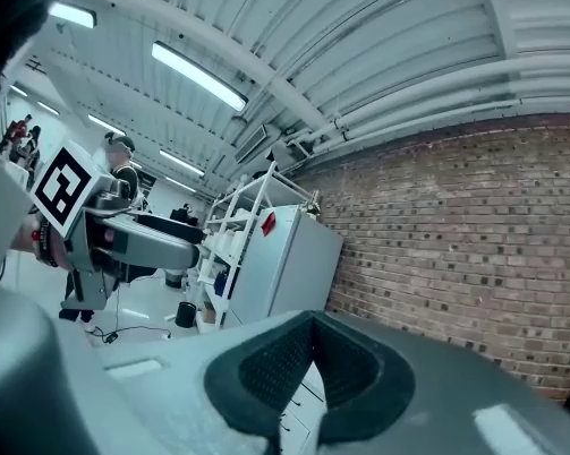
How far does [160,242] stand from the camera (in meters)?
0.130

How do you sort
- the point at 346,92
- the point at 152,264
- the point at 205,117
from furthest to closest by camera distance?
the point at 205,117 → the point at 346,92 → the point at 152,264

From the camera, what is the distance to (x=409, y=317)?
2.595ft

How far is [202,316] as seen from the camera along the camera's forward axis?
76.00 inches

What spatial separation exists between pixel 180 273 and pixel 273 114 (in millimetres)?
3197

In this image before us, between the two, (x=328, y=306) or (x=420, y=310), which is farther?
(x=328, y=306)

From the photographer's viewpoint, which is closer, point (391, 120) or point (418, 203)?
point (418, 203)

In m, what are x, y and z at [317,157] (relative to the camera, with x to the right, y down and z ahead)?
(0.436, -0.967, 2.245)

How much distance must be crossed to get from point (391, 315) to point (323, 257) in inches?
24.16

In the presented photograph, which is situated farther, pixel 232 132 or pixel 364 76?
pixel 232 132

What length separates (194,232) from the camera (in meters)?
0.241

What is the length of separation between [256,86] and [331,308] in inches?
97.30

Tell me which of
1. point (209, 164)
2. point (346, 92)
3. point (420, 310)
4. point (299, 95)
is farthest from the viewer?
point (209, 164)

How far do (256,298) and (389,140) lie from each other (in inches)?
71.07

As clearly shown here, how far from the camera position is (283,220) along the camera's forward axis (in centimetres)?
113.6

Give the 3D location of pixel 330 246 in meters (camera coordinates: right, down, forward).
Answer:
(0.342, 0.143, 1.265)

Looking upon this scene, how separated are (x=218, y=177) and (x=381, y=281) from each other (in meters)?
5.030

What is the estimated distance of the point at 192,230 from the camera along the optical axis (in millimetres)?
240

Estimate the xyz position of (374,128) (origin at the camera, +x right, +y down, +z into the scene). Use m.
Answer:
(0.779, -0.906, 1.291)

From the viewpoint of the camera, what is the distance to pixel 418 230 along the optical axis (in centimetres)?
93.6

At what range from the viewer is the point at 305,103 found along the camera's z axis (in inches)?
65.95

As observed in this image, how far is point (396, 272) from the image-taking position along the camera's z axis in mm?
971

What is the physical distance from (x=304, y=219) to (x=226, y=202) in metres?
2.425
